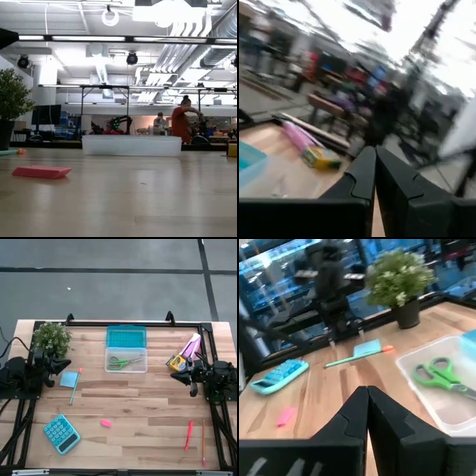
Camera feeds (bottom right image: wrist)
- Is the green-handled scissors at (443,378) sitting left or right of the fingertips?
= right
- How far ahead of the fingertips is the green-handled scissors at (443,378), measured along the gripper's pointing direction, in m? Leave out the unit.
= 0.230
